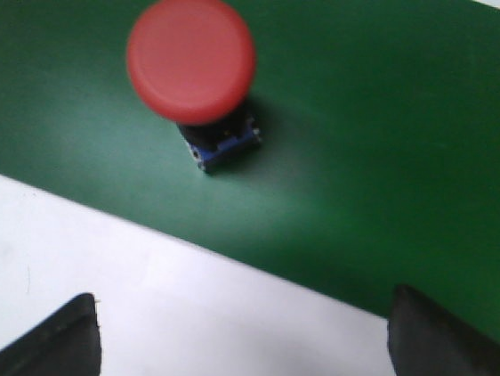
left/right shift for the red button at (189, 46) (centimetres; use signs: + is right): -2
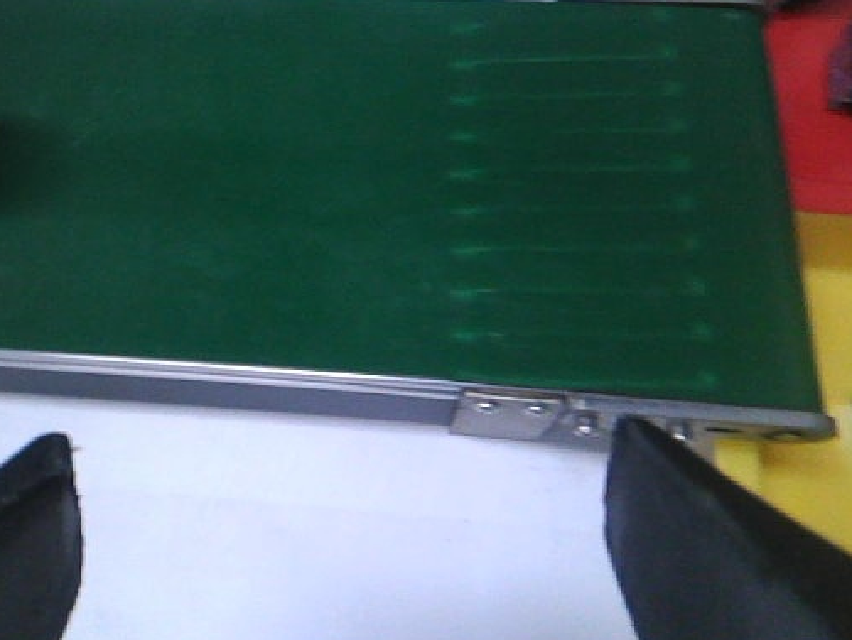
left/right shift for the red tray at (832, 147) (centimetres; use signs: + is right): 21
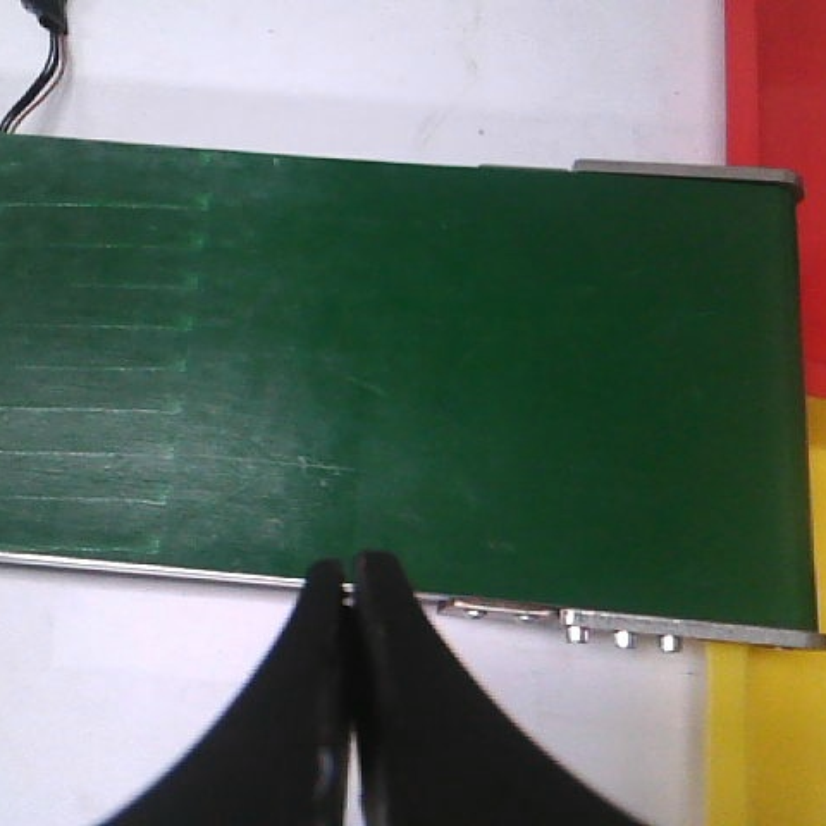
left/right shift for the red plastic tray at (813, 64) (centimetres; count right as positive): 20
